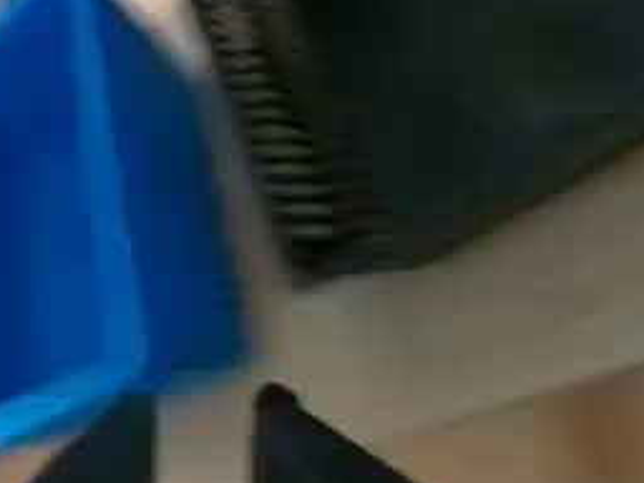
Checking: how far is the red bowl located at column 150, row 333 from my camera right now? no red bowl visible
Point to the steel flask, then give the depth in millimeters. not visible
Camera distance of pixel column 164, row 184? 254 millimetres
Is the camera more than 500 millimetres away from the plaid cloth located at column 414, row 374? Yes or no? no plaid cloth in this image
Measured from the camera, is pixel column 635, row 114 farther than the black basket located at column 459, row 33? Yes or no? no
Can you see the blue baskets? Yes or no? yes
